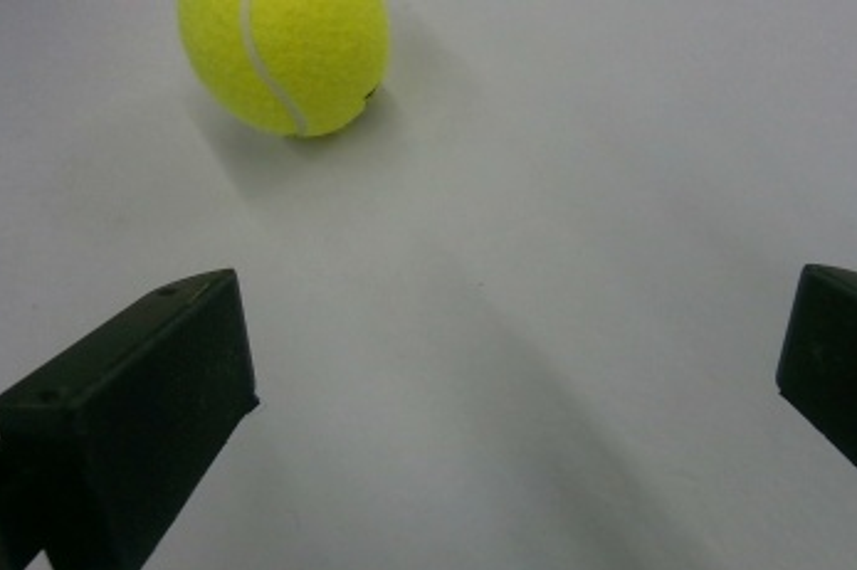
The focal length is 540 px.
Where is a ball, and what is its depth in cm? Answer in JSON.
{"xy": [287, 60], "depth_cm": 15.6}
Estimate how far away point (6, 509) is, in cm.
5.5
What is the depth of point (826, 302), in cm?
8.0
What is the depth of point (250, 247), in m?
0.18
